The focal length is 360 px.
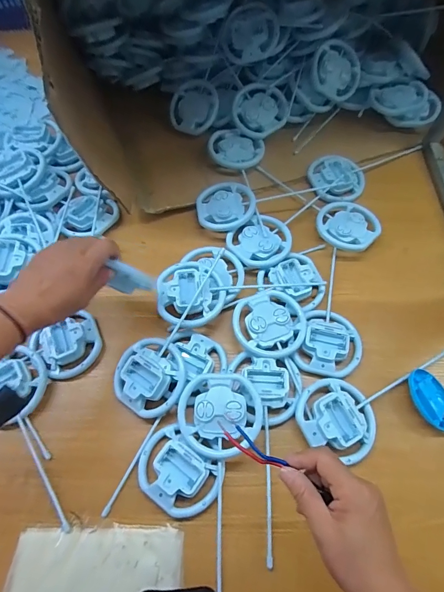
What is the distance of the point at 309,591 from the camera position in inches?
15.14

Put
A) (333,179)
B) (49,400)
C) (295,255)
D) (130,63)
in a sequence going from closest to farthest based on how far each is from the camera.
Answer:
(49,400) → (295,255) → (333,179) → (130,63)

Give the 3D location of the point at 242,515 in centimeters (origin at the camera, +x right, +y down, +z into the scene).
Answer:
(2.4, 25.8, 42.3)

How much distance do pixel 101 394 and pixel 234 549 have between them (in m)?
0.261

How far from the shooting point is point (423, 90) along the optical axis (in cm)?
66.6

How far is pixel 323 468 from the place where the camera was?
0.979ft

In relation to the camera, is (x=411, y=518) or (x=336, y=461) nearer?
(x=336, y=461)

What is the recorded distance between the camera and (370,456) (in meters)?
0.448

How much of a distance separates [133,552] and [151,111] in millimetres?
788

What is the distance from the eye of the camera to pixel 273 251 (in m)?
0.566

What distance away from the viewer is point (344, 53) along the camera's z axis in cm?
66.2

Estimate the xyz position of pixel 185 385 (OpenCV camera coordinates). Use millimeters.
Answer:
(-47, 116, 465)

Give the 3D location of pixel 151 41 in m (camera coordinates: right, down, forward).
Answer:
(-0.144, -0.520, 0.733)

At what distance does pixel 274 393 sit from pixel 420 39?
29.10 inches

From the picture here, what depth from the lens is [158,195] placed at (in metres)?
0.622

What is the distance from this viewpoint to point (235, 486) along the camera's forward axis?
0.437 m

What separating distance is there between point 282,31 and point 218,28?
122 millimetres

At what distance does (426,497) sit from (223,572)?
0.248 m

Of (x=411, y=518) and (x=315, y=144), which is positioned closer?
(x=411, y=518)

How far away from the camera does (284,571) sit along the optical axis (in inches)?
15.59

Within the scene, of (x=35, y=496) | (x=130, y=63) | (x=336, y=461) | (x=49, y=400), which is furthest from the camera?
(x=130, y=63)

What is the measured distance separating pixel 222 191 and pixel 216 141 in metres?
0.123

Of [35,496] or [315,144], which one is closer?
[35,496]
